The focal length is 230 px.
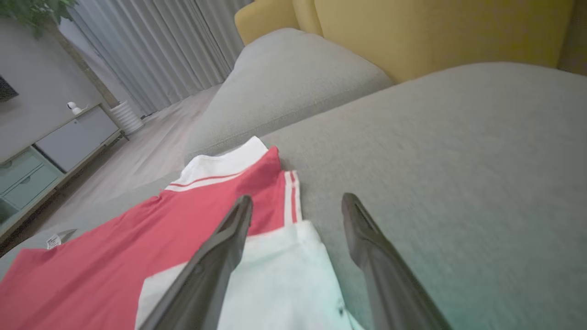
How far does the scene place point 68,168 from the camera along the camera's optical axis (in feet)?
6.24

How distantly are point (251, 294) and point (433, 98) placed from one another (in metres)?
0.29

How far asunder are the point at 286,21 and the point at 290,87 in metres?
2.23

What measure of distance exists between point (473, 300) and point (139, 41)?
412.4cm

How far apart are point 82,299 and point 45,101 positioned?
3.21 m

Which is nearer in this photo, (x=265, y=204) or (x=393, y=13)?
(x=265, y=204)

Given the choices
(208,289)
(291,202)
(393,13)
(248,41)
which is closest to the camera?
(208,289)

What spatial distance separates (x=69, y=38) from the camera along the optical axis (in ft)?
8.47

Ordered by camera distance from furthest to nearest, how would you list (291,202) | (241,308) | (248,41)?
(248,41) > (291,202) > (241,308)

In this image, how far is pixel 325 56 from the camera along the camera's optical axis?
0.68 m

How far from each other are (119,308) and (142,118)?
418.6 cm

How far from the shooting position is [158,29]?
9.584 ft

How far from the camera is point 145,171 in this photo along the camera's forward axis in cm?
163.2

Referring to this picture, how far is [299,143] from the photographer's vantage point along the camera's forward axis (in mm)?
291

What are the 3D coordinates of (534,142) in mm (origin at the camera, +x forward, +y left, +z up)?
(168, -188, 32)

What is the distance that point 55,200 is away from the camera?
194.9 centimetres

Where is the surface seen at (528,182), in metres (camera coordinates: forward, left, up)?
(0.146, -0.158, 0.001)

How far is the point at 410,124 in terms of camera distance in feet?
0.78

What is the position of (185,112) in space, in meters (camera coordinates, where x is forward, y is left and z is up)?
(2.657, 1.291, 0.846)

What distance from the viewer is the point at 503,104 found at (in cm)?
21.8

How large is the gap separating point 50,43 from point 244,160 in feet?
12.27
